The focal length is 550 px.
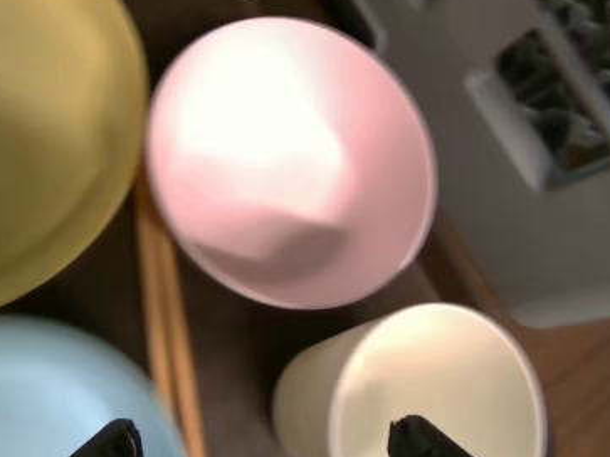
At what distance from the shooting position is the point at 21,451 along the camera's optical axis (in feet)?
0.624

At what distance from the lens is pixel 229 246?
240 millimetres

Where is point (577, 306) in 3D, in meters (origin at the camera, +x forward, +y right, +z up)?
(0.264, 0.127, -0.037)

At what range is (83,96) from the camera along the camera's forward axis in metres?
0.229

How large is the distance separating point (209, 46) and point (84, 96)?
0.198ft

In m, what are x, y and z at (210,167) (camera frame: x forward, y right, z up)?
(0.239, -0.042, 0.027)

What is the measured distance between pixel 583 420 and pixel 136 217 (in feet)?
0.835

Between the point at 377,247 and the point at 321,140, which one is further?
the point at 321,140

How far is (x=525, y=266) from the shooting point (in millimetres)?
273

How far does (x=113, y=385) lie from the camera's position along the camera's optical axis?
0.602 ft

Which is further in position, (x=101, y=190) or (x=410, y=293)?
(x=410, y=293)

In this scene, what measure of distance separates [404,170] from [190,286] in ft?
0.341

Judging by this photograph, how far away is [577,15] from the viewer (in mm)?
342

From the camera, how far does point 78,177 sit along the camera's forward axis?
0.223m

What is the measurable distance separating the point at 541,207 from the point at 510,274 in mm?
46

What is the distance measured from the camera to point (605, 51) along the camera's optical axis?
0.353 meters

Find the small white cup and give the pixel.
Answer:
(434,420)

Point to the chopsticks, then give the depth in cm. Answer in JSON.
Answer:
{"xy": [165, 336], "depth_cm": 22.1}

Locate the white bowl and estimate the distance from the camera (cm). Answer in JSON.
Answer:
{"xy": [291, 150], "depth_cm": 26.0}

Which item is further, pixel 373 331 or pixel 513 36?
pixel 513 36
